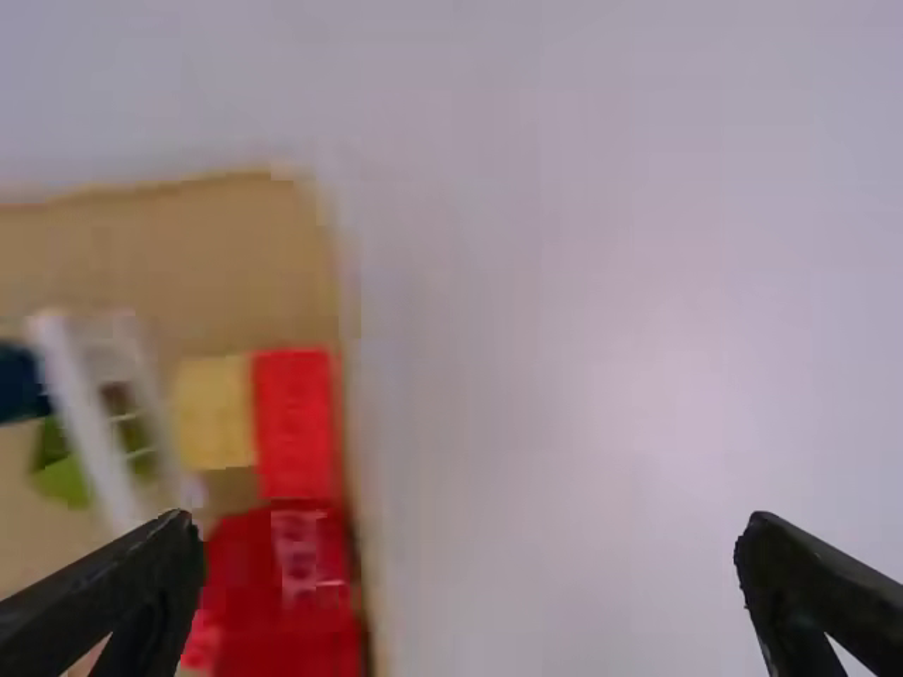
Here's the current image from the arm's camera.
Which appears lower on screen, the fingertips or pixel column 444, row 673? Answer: Pixel column 444, row 673
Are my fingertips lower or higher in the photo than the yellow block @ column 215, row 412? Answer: Lower
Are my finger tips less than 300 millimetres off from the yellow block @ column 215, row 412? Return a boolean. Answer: True
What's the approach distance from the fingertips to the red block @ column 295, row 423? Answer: 0.124 metres
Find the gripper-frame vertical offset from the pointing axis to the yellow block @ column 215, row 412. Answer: Down: 0.054 metres
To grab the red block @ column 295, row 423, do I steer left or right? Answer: Left
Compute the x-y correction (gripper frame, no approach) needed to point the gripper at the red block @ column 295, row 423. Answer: Left: 0.072 metres, down: 0.060 metres
